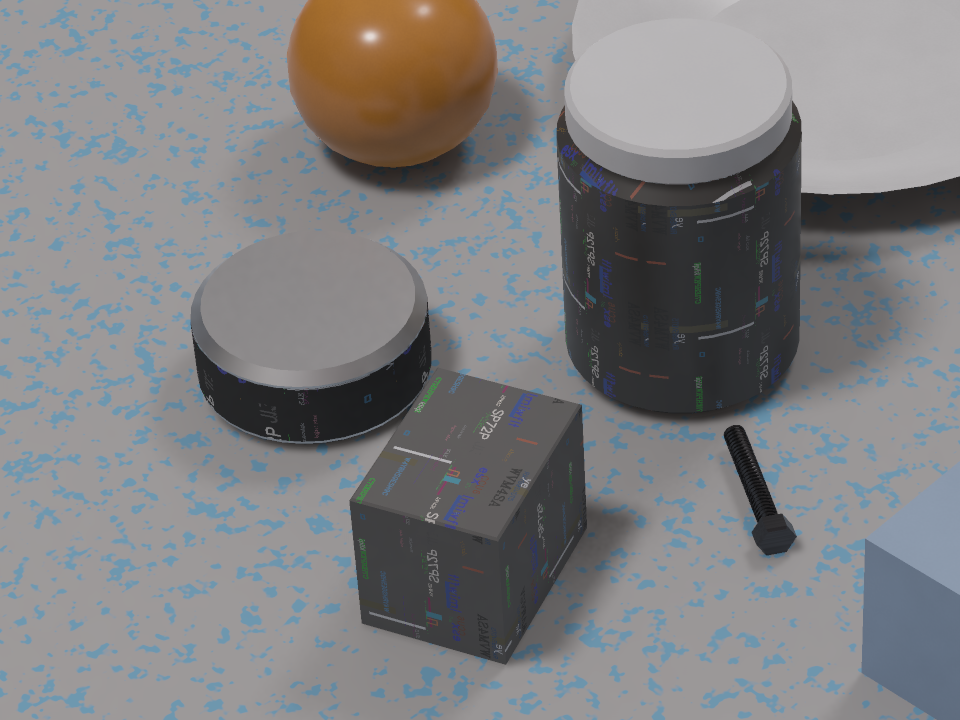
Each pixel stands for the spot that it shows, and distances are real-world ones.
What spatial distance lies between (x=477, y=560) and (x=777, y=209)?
0.17 meters

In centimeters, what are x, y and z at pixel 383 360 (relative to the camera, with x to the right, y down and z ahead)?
(-3.4, 0.0, 129.0)

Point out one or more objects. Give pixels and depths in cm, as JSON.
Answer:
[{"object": "bolt", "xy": [768, 520], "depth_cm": 124.8}, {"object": "jar", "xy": [680, 215], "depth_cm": 124.0}]

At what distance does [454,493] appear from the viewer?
1198 mm

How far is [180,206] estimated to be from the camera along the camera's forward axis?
1411 mm

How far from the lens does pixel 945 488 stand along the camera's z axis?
1.18 meters

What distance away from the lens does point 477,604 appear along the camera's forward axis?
1206 millimetres

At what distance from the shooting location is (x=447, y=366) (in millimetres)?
1334

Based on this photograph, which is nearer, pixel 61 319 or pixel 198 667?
pixel 198 667

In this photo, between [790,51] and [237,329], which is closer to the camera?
[237,329]

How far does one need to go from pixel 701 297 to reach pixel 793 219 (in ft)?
0.14

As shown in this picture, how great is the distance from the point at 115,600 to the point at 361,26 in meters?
0.25

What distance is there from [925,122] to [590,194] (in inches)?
8.60

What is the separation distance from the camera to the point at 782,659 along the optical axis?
1216mm

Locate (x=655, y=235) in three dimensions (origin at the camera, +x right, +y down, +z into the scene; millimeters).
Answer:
(60, -42, 1248)

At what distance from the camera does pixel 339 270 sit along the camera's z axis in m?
1.32

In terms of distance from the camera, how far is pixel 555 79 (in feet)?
4.79

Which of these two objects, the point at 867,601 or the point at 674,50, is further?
the point at 674,50
